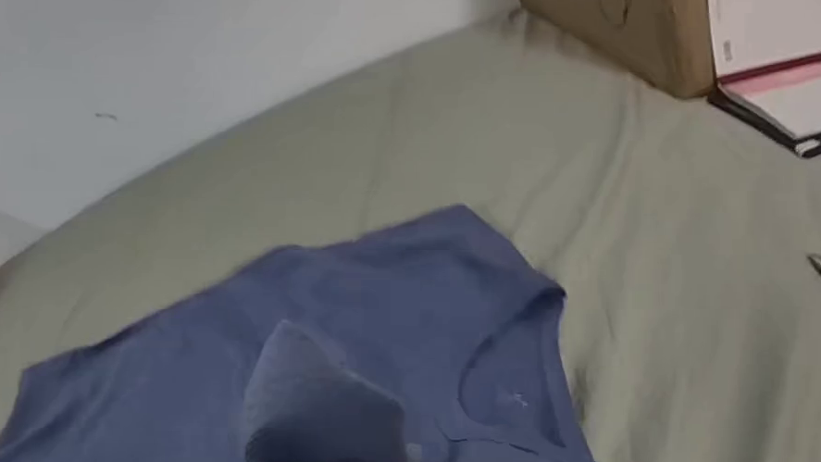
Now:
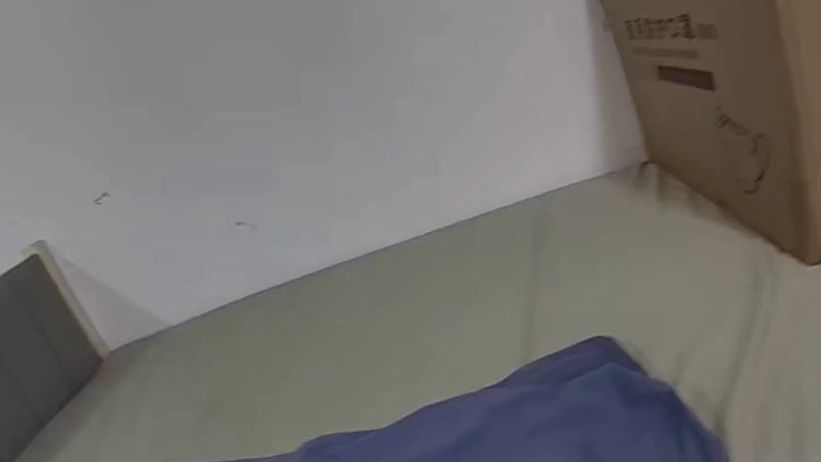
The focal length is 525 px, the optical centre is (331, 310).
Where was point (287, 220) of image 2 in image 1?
[146, 105]
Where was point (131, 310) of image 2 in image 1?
[10, 223]
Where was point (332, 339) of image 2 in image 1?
[188, 217]
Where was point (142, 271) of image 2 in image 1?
[12, 181]
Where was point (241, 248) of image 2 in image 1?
[104, 140]
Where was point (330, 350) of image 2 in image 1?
[185, 228]
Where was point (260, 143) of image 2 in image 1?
[109, 30]
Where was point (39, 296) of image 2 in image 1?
out of view
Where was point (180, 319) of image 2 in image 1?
[57, 223]
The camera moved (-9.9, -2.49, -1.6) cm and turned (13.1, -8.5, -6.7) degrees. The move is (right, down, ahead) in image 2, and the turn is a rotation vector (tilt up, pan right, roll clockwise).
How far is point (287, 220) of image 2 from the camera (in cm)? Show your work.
In image 1: (146, 105)
Lens distortion: too large to triangulate
Depth by eye ≈ 121.7 cm
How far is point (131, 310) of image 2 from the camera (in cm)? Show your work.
In image 1: (10, 223)
Lens distortion: too large to triangulate
Depth by eye ≈ 141.1 cm
